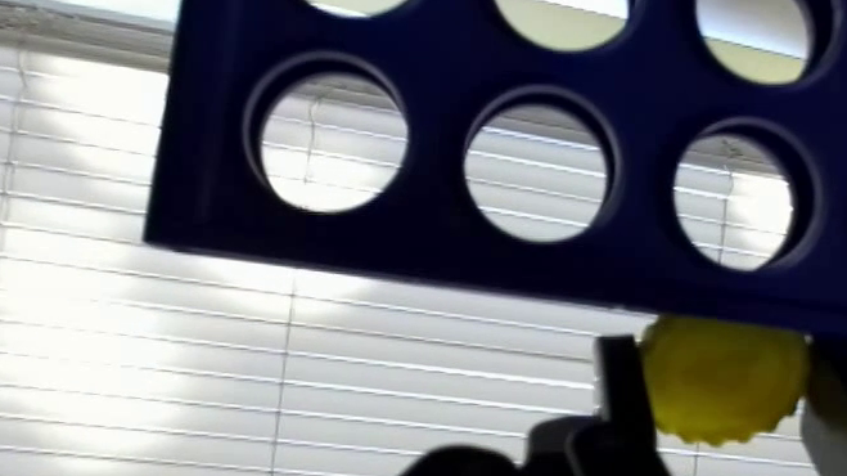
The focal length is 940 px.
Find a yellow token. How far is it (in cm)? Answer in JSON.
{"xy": [726, 368], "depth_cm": 15.7}
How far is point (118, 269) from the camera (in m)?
0.667
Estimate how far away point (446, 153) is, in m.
0.152
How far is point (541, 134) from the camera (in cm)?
74.2
